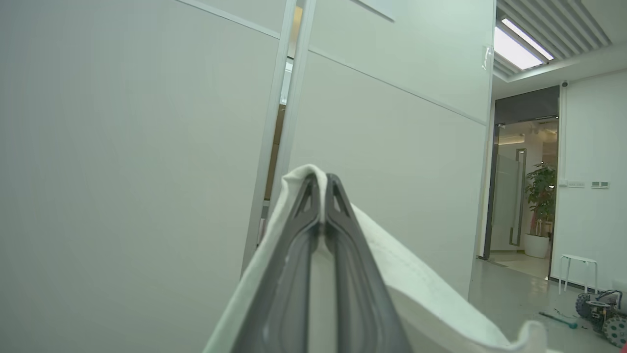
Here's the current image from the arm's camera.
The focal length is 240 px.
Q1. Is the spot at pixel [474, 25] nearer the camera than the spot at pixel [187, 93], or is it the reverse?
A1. the spot at pixel [187, 93]

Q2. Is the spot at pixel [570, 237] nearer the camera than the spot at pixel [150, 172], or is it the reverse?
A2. the spot at pixel [150, 172]

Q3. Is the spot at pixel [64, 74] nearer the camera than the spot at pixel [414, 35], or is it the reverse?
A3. the spot at pixel [64, 74]

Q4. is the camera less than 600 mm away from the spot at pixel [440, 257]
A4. nope

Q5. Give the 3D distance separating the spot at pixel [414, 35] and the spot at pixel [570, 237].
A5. 3434 mm

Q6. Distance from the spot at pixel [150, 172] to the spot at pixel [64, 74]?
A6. 270 mm

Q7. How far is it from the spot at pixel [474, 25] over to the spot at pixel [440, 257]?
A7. 1054 mm

